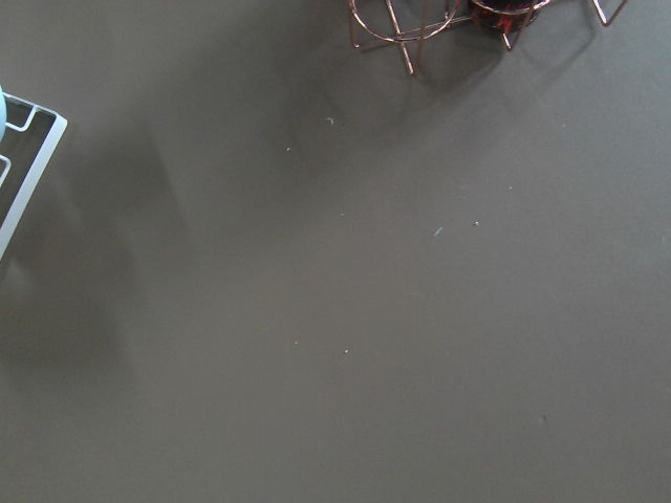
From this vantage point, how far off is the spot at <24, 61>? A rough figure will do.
approximately 18 inches
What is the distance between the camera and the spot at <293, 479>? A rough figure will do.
approximately 15 inches
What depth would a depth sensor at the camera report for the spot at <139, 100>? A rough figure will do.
approximately 18 inches
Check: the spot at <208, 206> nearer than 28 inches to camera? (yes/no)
yes
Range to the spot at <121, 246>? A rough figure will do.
approximately 17 inches
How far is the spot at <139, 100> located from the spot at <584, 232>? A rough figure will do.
approximately 16 inches
